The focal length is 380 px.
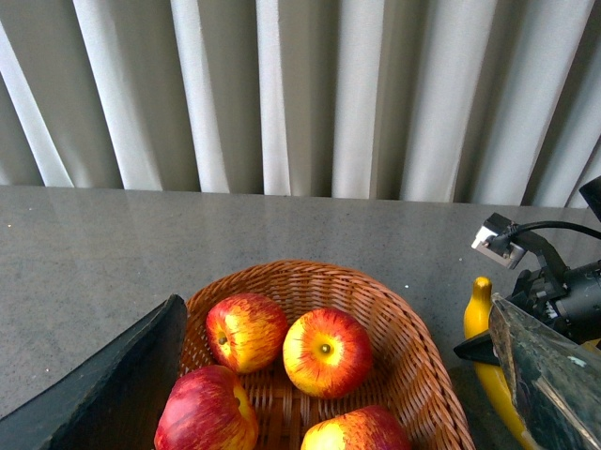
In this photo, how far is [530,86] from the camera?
56.0 cm

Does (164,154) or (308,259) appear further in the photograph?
(164,154)

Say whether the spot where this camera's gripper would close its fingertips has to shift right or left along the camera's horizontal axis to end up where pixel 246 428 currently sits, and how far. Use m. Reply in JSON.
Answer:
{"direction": "left", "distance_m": 0.045}

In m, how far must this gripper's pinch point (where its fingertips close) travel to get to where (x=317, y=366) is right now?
0.21

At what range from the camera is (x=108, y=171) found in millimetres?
747

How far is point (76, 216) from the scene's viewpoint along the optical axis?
0.64 meters

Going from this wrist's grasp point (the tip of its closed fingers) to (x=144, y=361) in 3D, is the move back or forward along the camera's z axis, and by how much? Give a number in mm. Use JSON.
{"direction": "back", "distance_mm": 25}

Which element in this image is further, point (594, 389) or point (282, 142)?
point (282, 142)

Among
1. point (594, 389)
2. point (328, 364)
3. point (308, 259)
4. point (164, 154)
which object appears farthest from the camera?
point (164, 154)

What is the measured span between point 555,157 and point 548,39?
7.90 inches

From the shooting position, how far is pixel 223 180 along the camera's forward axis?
696 millimetres

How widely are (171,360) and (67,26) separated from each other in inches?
27.96

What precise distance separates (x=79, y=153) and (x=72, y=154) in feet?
0.04

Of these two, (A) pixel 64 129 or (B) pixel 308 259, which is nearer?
(B) pixel 308 259

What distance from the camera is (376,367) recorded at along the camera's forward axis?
351 millimetres

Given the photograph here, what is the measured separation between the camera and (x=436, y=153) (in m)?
0.63

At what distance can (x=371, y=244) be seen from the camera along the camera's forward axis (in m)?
0.56

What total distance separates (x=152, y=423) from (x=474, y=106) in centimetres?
63.5

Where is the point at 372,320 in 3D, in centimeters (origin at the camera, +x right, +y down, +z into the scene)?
(7.1, 8.8, 36.6)

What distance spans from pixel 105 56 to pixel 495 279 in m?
0.66

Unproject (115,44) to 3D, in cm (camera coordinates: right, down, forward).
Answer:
(-28.1, -28.4, 56.5)

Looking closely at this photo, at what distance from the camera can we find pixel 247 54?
59.9 centimetres

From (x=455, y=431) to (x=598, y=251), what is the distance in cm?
46.3

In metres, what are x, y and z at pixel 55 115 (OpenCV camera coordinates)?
(-0.424, -0.200, 0.645)

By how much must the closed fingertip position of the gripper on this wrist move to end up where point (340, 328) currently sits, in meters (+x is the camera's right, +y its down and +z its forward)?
(0.024, 0.060, 0.207)

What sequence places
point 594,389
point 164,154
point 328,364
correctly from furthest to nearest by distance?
point 164,154
point 328,364
point 594,389

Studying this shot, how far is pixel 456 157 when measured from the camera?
624 mm
